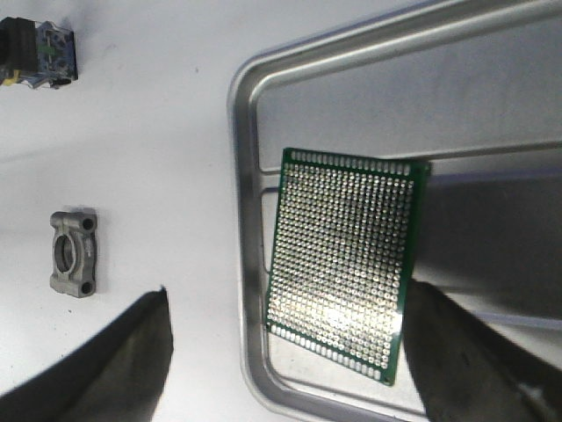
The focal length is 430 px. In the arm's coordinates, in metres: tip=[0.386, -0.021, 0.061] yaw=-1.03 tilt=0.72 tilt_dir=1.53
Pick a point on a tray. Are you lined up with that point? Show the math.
Tray: pixel (451, 83)
Going straight down, the gripper lands at: (376, 287)
Error right in the image ≈ 0.029 m
Error up in the image ≈ 0.070 m
Image right, in the arm's axes = (cos(yaw), sin(yaw)) = (cos(-1.03), sin(-1.03)) = (0.515, -0.857)
Image up, in the arm's axes = (-sin(yaw), cos(yaw)) = (0.857, 0.515)
Move = error right × image right + error up × image up = 0.029 × (0.515, -0.857) + 0.070 × (0.857, 0.515) = (0.075, 0.011) m
Goal = tip + move = (0.386, -0.021) + (0.075, 0.011) = (0.461, -0.010) m
Distance to move = √(0.075² + 0.011²) = 0.076 m
Lined up (within 0.02 m)? 0.076 ≥ 0.02, so no
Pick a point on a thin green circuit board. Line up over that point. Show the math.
Thin green circuit board: pixel (346, 224)
Going straight down, the gripper lands at: (376, 287)
Error right in the image ≈ -0.011 m
Error up in the image ≈ 0.023 m
Image right, in the arm's axes = (cos(yaw), sin(yaw)) = (cos(-1.03), sin(-1.03)) = (0.515, -0.857)
Image up, in the arm's axes = (-sin(yaw), cos(yaw)) = (0.857, 0.515)
Move = error right × image right + error up × image up = -0.011 × (0.515, -0.857) + 0.023 × (0.857, 0.515) = (0.014, 0.021) m
Goal = tip + move = (0.386, -0.021) + (0.014, 0.021) = (0.400, 0.000) m
Distance to move = √(0.014² + 0.021²) = 0.025 m
Already lined up (within 0.02 m)? 0.025 ≥ 0.02, so no
